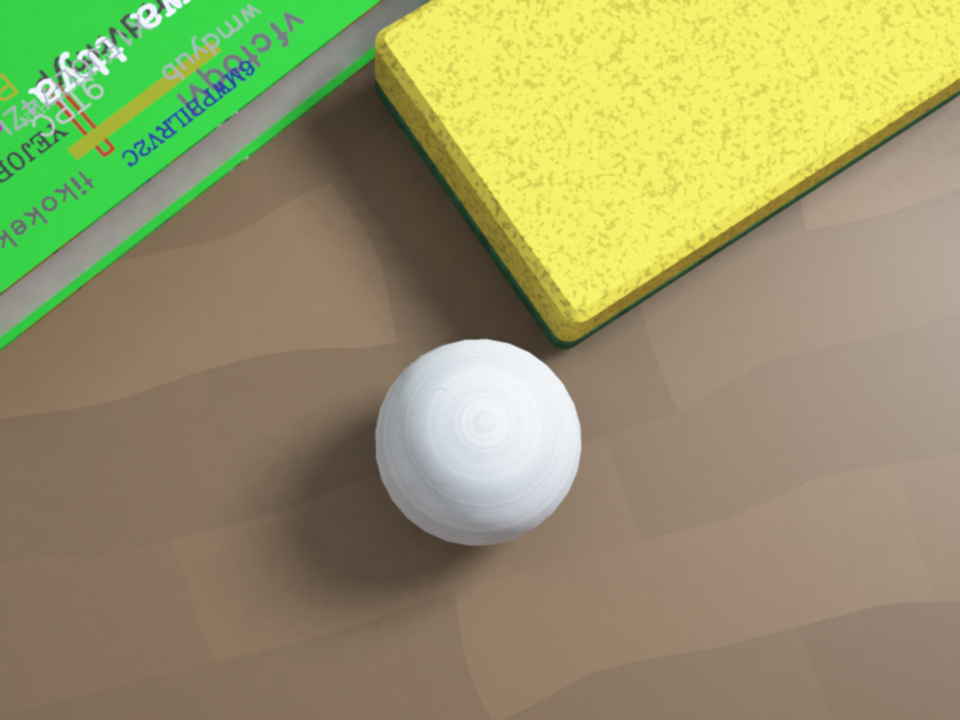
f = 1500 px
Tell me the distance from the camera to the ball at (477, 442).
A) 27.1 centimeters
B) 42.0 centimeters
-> A)
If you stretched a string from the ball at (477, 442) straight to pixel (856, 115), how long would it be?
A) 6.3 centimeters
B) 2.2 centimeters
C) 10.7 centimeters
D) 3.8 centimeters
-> C)
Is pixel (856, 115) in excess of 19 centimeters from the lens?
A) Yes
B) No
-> A)
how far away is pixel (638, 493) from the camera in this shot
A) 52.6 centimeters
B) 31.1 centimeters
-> B)
